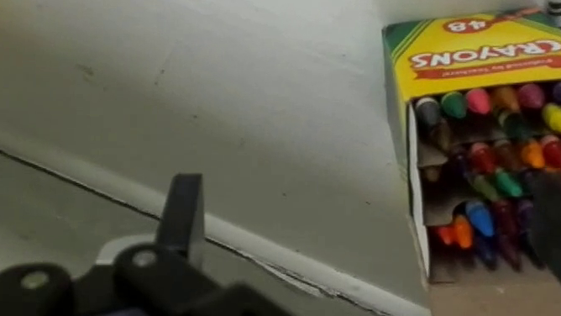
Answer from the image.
depth from camera for pixel (68, 49)
Answer in metres. 0.317
So how far away from us is pixel (112, 61) in this picture in metres? 0.319
Compute the depth of pixel (306, 30) in camera coordinates. Answer in metres. 0.303
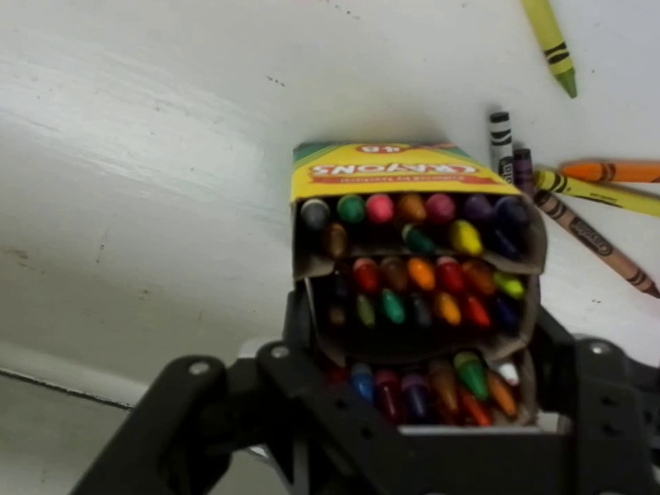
depth from camera for pixel (564, 372)
Answer in metres. 0.127
So how far away from us is pixel (40, 392) in this picture in metres? 0.276
Compute the depth of pixel (397, 406) in camera coordinates. Answer in metres. 0.133
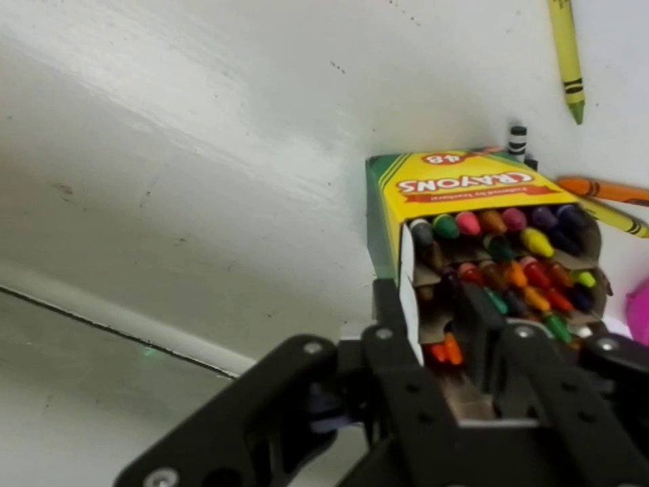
depth from camera for pixel (481, 143)
Answer in metres. 0.261
So how far away from us is pixel (13, 464) in this picture in metres? 0.338
Compute the depth of pixel (555, 405) in camera coordinates. Answer in metres. 0.091
